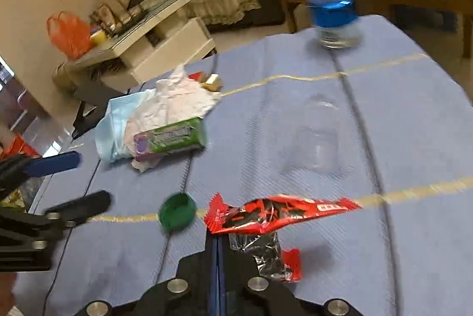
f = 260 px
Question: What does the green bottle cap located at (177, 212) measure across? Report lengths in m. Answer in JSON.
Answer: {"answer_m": 0.036}

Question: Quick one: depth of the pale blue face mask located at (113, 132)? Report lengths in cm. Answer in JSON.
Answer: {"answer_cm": 30.4}

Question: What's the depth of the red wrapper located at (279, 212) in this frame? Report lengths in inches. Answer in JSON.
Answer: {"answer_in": 4.5}

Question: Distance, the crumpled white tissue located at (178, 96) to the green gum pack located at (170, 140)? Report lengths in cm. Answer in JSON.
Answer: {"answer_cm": 6.8}

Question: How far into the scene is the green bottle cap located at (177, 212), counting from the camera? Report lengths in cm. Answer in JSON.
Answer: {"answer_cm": 21.6}

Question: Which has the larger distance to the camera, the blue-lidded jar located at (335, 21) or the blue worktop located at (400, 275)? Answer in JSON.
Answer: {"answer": "blue-lidded jar"}

